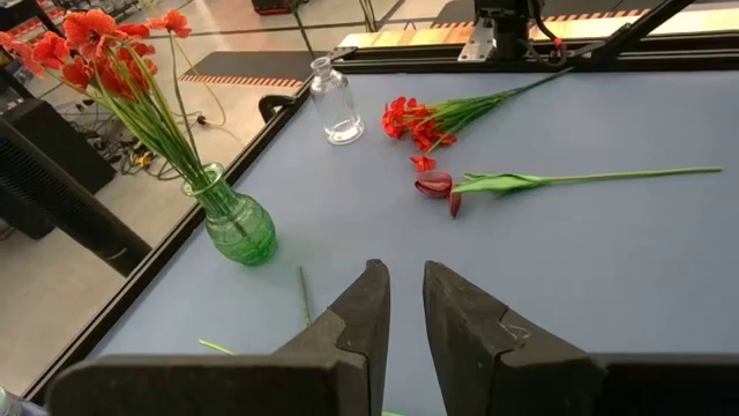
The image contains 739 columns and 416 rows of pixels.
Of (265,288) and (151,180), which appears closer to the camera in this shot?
(265,288)

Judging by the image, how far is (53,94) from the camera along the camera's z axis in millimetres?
3356

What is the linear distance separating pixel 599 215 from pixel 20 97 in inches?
141.82

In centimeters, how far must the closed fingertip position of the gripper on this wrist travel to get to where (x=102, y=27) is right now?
31.8

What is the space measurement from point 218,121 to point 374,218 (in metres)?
2.46

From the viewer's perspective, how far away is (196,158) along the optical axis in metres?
0.39

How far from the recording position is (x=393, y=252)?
1.431 feet

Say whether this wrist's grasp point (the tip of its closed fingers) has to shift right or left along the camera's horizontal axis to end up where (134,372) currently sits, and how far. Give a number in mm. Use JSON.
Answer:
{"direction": "left", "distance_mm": 32}

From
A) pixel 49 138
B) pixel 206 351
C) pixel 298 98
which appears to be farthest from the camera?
pixel 49 138

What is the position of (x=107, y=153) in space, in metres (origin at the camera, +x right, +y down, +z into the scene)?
(-1.881, -0.415, 2.628)

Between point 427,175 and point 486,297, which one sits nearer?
point 486,297

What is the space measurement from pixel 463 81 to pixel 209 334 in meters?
0.54

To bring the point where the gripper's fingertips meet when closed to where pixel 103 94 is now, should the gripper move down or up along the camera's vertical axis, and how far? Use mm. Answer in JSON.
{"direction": "up", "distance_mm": 117}

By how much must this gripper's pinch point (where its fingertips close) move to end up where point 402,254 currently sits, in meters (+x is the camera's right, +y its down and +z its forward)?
(0.024, 0.031, 0.321)

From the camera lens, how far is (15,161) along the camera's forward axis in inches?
39.99

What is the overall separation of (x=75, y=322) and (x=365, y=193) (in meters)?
1.83

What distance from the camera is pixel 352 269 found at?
0.43m

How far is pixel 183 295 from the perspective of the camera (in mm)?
477

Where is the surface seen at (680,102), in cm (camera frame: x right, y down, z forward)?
(39.5, -14.0, 47.5)

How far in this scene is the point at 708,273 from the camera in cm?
33.1

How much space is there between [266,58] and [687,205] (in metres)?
3.24

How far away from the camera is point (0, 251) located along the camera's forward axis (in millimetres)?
2196

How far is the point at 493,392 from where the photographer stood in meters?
0.06

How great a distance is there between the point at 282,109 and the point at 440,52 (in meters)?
0.32

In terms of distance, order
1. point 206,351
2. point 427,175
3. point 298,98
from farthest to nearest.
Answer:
point 298,98, point 427,175, point 206,351

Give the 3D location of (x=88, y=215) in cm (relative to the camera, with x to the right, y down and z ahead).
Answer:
(-92.5, 1.3, 120.3)

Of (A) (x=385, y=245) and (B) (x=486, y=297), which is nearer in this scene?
(B) (x=486, y=297)
